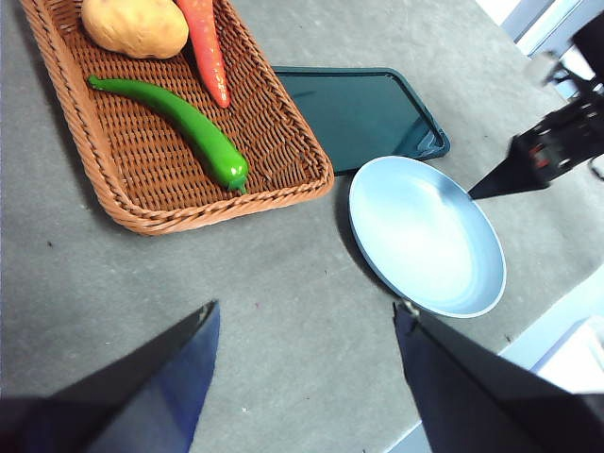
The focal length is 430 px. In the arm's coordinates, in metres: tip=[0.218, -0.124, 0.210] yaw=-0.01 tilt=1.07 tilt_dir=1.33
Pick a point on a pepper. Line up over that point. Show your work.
Pepper: pixel (225, 162)
Where the gripper would land: (191, 444)
Gap right in the picture ≈ -0.016 m, ignoring height (the point only appears right of the landing spot because of the viewpoint)
Gap up in the picture ≈ 0.204 m
Picture right, in the arm's axes = (cos(yaw), sin(yaw)) = (cos(-0.01), sin(-0.01)) = (1.000, -0.010)
Picture up, in the arm's axes = (-sin(yaw), cos(yaw)) = (0.010, 1.000)
Move = gap right × picture right + gap up × picture up = -0.016 × (1.000, -0.010) + 0.204 × (0.010, 1.000) = (-0.014, 0.204) m
Goal = tip + move = (0.218, -0.124) + (-0.014, 0.204) = (0.204, 0.080) m
Distance to move = √((-0.014)² + 0.204²) = 0.204 m
Lined up already (within 0.02 m)? 0.204 ≥ 0.02, so no
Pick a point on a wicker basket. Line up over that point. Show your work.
Wicker basket: pixel (152, 184)
Where the gripper would land: (191, 444)
Gap right in the picture ≈ -0.067 m
Gap up in the picture ≈ 0.185 m
Picture right, in the arm's axes = (cos(yaw), sin(yaw)) = (cos(-0.01), sin(-0.01)) = (1.000, -0.010)
Picture up, in the arm's axes = (-sin(yaw), cos(yaw)) = (0.010, 1.000)
Move = gap right × picture right + gap up × picture up = -0.067 × (1.000, -0.010) + 0.185 × (0.010, 1.000) = (-0.065, 0.186) m
Goal = tip + move = (0.218, -0.124) + (-0.065, 0.186) = (0.153, 0.062) m
Distance to move = √((-0.065)² + 0.186²) = 0.197 m
Lined up already (within 0.02 m)? 0.197 ≥ 0.02, so no
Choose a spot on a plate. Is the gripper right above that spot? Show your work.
Plate: pixel (428, 241)
Where the gripper would land: (191, 444)
Gap right in the picture ≈ 0.224 m
Gap up in the picture ≈ 0.220 m
Picture right, in the arm's axes = (cos(yaw), sin(yaw)) = (cos(-0.01), sin(-0.01)) = (1.000, -0.010)
Picture up, in the arm's axes = (-sin(yaw), cos(yaw)) = (0.010, 1.000)
Move = gap right × picture right + gap up × picture up = 0.224 × (1.000, -0.010) + 0.220 × (0.010, 1.000) = (0.226, 0.218) m
Goal = tip + move = (0.218, -0.124) + (0.226, 0.218) = (0.444, 0.094) m
Distance to move = √(0.226² + 0.218²) = 0.314 m
Lined up (within 0.02 m)? 0.314 ≥ 0.02, so no
